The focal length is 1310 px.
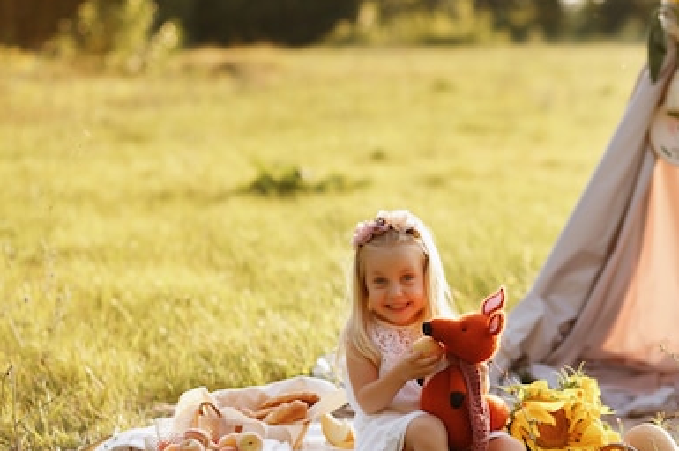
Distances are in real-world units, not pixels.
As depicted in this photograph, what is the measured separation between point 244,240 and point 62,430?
3418mm

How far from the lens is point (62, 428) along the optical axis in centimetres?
456

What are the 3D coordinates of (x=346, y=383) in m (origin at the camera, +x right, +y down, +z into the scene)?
(0.02, 0.45, 3.77)

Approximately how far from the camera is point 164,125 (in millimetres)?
13507

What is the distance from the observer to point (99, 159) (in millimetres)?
11320

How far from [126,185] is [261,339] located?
477 centimetres

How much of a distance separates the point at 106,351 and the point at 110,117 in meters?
8.77

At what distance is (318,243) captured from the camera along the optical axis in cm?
774

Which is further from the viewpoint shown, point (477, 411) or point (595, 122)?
point (595, 122)

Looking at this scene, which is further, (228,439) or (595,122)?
(595,122)

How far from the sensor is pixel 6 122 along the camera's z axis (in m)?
12.8

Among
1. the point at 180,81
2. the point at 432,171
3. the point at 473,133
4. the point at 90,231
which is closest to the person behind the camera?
the point at 90,231

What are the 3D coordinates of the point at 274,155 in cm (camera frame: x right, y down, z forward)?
(-59, -63, 1201)

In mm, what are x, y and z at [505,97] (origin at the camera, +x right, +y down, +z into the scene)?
(2127, -1642, 16853)

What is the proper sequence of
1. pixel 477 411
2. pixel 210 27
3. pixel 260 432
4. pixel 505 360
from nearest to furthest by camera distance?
pixel 477 411
pixel 260 432
pixel 505 360
pixel 210 27

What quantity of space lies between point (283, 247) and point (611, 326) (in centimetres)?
273

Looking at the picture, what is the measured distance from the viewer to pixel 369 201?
9.43m

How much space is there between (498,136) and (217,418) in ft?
32.4

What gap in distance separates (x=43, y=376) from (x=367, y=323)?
1.73 meters

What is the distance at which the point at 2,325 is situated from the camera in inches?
219

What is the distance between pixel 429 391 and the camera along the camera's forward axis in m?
3.53

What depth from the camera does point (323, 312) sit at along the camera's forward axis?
231 inches

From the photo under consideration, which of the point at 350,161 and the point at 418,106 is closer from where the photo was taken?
the point at 350,161
